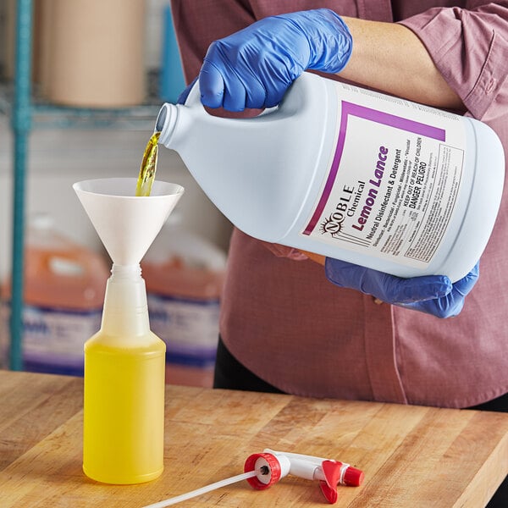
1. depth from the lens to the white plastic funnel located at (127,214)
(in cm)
123.5cm
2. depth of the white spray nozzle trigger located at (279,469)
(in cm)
128.0cm
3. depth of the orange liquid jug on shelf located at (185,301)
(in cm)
263.9cm
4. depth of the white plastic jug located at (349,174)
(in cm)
124.0cm
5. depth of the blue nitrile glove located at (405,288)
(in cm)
133.6cm
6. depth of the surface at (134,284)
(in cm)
127.4cm
